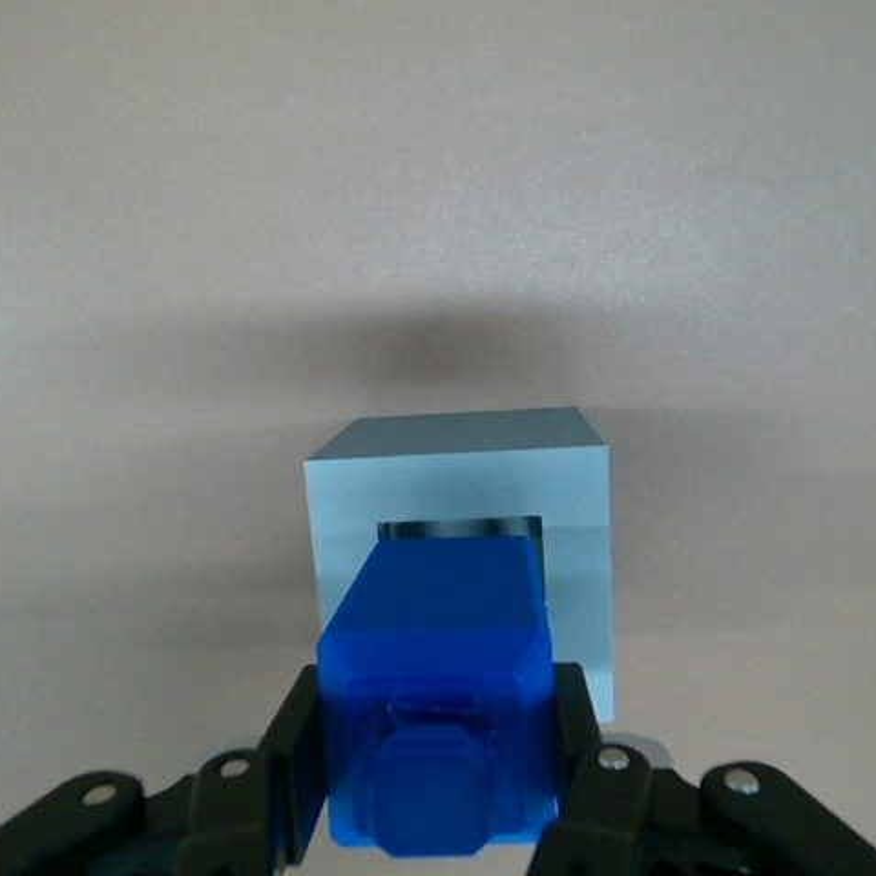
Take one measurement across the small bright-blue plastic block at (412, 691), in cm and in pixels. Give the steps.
Actual size ≈ 4.5 cm
Edges: (320, 695), (554, 685)
Size in pixels = √((554 - 320)² + (695 - 685)²) = 234 px
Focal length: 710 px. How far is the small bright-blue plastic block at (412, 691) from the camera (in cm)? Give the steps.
Depth = focal length · actual size / size in pixels = 710 · 4.5 / 234 = 13.7 cm
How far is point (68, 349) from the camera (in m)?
0.277
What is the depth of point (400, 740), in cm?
12.7
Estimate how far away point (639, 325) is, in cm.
27.5
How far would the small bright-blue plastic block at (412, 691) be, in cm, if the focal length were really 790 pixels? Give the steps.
Depth = focal length · actual size / size in pixels = 790 · 4.5 / 234 = 15.2 cm
